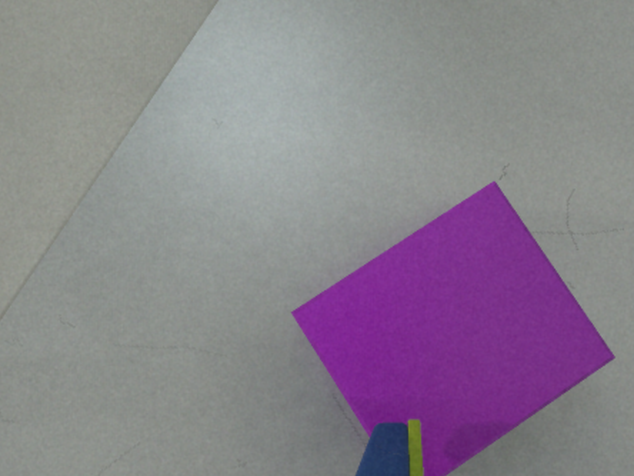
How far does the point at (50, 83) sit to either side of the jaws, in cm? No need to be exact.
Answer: left 11
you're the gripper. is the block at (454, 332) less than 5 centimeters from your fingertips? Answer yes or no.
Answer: Yes.
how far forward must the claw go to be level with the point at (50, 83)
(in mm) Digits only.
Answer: 53
